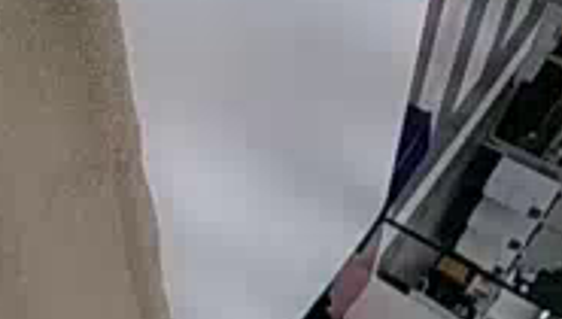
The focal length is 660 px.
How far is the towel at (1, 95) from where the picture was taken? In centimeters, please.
about 22.4 centimeters
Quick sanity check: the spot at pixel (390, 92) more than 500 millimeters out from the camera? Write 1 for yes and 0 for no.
1
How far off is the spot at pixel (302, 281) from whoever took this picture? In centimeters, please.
about 78.1 centimeters
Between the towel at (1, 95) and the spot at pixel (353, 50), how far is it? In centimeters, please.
about 35.1 centimeters
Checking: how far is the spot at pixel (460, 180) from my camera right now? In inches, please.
about 346.8 inches
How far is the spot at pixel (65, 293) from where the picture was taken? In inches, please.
about 13.1 inches
